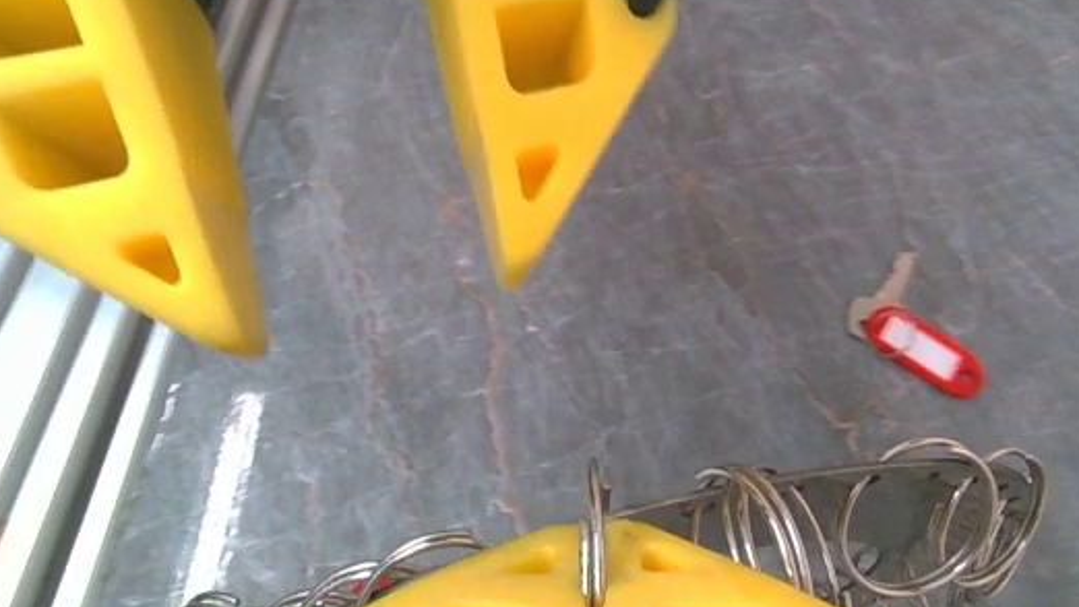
Operator: How much does the glossy red-tagged key at [929, 352] measure along its longest side? No need to be exact. Say it as you would aloud.
Robot: five centimetres
